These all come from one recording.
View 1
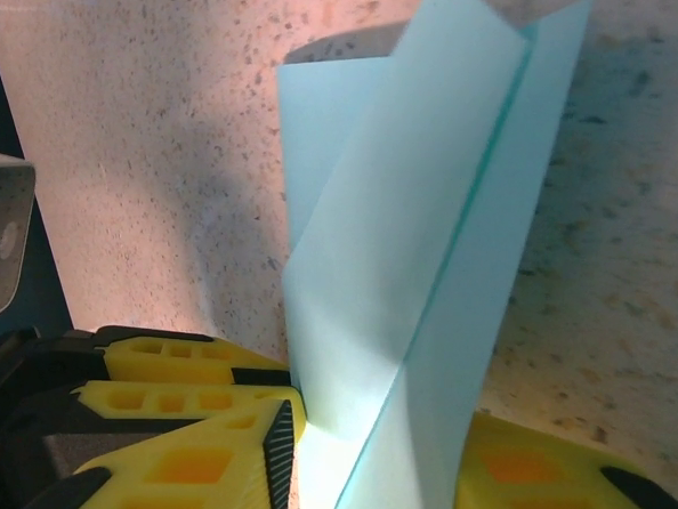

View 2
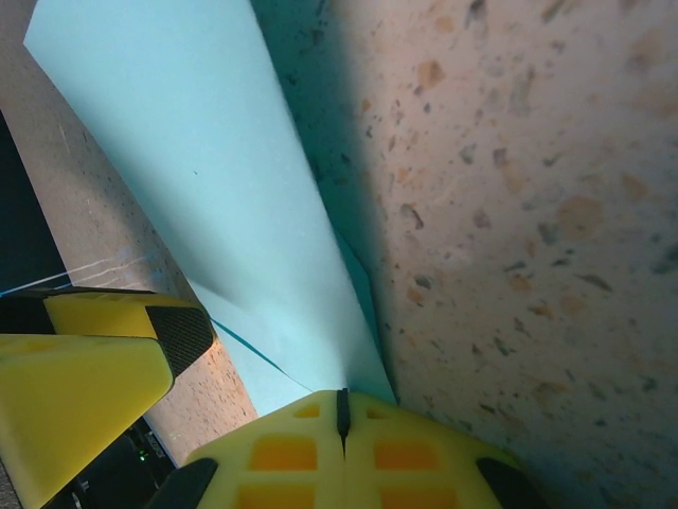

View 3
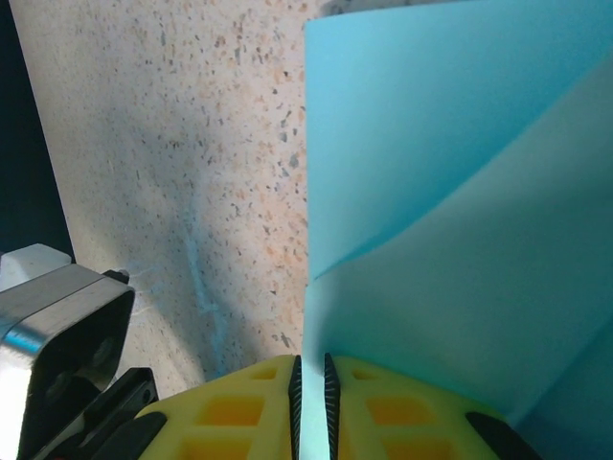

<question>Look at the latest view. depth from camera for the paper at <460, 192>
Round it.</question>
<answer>2 inches</answer>
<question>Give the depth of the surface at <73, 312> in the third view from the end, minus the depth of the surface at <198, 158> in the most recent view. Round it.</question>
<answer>17 inches</answer>
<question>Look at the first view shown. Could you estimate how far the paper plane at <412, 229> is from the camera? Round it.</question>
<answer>4 inches</answer>
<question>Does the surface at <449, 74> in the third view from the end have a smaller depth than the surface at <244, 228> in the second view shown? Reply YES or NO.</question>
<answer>YES</answer>
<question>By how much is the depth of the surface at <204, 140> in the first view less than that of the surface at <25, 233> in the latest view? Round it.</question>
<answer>15 inches</answer>
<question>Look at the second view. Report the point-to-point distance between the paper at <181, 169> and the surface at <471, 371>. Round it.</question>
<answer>4 inches</answer>
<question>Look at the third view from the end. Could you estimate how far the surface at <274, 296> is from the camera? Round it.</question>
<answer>6 inches</answer>
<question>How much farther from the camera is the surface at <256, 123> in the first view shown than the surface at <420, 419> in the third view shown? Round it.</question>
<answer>3 inches</answer>
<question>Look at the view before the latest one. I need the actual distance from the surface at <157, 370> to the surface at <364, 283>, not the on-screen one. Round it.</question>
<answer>3 inches</answer>
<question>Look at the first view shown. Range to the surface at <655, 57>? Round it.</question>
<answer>2 inches</answer>
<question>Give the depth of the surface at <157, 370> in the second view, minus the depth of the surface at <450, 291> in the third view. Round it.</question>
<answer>2 inches</answer>
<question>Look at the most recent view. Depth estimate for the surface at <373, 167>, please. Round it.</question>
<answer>3 inches</answer>
